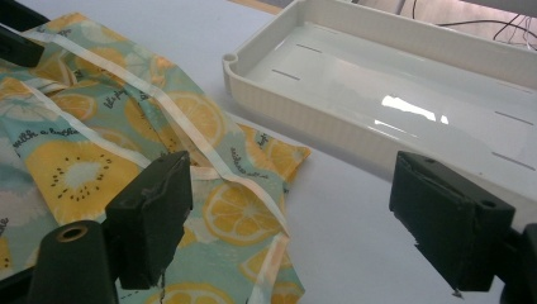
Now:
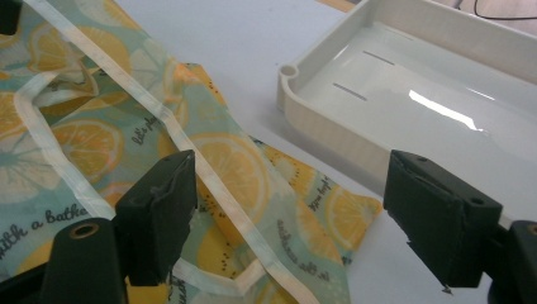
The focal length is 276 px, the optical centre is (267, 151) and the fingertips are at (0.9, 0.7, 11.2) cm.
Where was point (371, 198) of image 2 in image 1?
[302, 146]
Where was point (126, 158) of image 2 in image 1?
[99, 114]
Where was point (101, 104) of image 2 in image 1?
[79, 86]
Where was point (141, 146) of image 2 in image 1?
[111, 109]
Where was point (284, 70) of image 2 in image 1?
[226, 57]
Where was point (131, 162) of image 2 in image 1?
[104, 117]
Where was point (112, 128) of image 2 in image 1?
[86, 97]
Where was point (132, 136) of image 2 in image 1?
[103, 102]
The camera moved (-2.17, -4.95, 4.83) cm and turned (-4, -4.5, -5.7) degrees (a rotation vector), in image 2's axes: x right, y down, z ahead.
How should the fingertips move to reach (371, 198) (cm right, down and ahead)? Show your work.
Match in image 1: (302, 146)
Lens distortion: small
With the camera's turn undone = (302, 146) rotated by (4, 4.5, 5.7) degrees = (326, 131)
Disparity in y = 131 - 198 = -67 px
Pixels from centre = 131 - 151 = -20 px
Depth = (focal length * move down - pixels from centre * move ahead) / disparity = (276 * (-4.95) - (-20) * 4.83) / (-67) = (-1366.2 - (-96.6)) / (-67) = -1269.6 / (-67) = 18.9 cm
Right of the camera = (x - centre x) * depth / focal length = (371 - 267) * 18.9 / 276 = 7.1 cm
Down from the camera = (y - centre y) * depth / focal length = (198 - 151) * 18.9 / 276 = 3.2 cm
Offset = (right, down, depth) - fingertips = (7.1, 3.2, 18.9) - (0.9, 0.7, 11.2) = (6.2, 2.5, 7.7) cm
Would closing now pinch that exact spot? no
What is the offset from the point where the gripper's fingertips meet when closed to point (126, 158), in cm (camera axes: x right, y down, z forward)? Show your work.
Match in image 1: (99, 114)
Lens distortion: small
With the camera's turn undone = (99, 114) rotated by (4, 4.5, 5.7) degrees = (131, 81)
Disparity in y = 81 - 158 = -77 px
Pixels from centre = 81 - 151 = -70 px
Depth = (focal length * move down - pixels from centre * move ahead) / disparity = (276 * (-4.95) - (-70) * 4.83) / (-77) = (-1366.2 - (-338.1)) / (-77) = -1028.1 / (-77) = 13.4 cm
Right of the camera = (x - centre x) * depth / focal length = (126 - 267) * 13.4 / 276 = -6.8 cm
Down from the camera = (y - centre y) * depth / focal length = (158 - 151) * 13.4 / 276 = 0.3 cm
Offset = (right, down, depth) - fingertips = (-6.8, 0.3, 13.4) - (0.9, 0.7, 11.2) = (-7.7, -0.4, 2.2) cm
Would closing now pinch that exact spot? no
